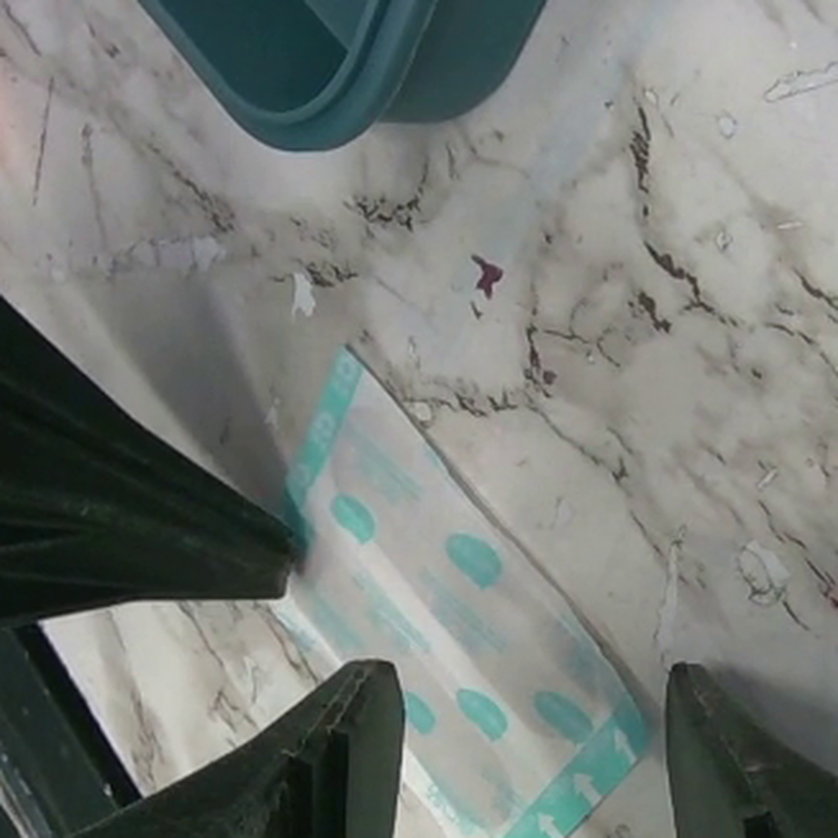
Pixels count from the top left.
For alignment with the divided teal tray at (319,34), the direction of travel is left.
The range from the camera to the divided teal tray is 15.7 cm.
